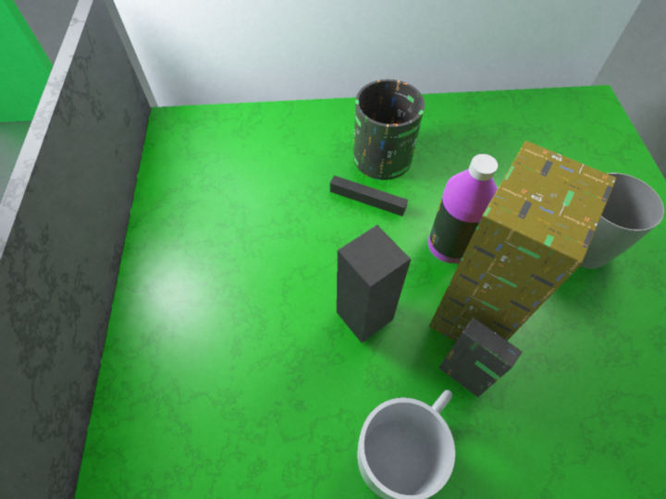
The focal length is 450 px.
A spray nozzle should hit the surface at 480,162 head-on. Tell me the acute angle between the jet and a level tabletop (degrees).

About 90 deg.

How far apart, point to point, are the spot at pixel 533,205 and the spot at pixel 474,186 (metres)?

About 0.150 m.

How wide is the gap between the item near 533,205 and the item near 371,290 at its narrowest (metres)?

About 0.049 m.

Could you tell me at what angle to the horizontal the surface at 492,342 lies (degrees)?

About 0 deg.

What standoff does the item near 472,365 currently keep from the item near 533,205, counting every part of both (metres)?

About 0.022 m.

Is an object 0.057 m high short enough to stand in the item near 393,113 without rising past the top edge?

Yes.

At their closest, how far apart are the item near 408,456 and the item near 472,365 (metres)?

About 0.036 m.

